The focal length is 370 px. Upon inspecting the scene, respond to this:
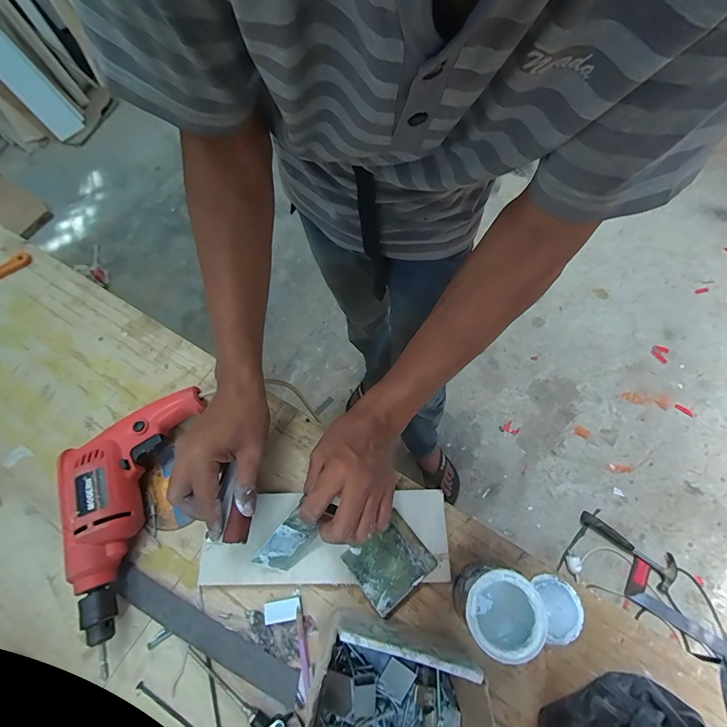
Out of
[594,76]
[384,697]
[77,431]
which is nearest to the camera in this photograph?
[594,76]

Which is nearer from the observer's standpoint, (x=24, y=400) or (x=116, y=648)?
(x=116, y=648)

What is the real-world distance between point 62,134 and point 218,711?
8.477 ft

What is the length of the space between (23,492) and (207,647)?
1.018 feet

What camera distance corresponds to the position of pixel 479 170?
0.298 m

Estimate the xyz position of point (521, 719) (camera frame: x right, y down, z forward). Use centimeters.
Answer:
(15.6, 35.3, 36.3)

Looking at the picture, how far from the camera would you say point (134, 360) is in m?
0.531

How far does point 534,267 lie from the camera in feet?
1.041

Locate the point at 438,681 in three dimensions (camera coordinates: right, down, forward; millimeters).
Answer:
(72, 304, 351)

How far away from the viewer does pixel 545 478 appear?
1157 millimetres

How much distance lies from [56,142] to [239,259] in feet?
7.860

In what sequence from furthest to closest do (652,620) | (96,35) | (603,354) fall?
1. (603,354)
2. (652,620)
3. (96,35)

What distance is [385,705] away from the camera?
1.129 ft

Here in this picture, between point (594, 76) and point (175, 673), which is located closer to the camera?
point (594, 76)

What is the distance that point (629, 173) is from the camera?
0.240 meters

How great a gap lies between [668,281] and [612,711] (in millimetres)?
1565

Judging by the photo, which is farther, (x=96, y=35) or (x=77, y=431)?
(x=77, y=431)

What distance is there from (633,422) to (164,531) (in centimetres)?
136.5

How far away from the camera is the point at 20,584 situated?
425 millimetres

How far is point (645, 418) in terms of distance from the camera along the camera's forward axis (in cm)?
121.2

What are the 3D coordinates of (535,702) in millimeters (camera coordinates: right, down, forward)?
(172, 339, 367)

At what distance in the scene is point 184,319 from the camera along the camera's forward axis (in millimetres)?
1407

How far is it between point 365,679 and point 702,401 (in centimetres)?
142.8
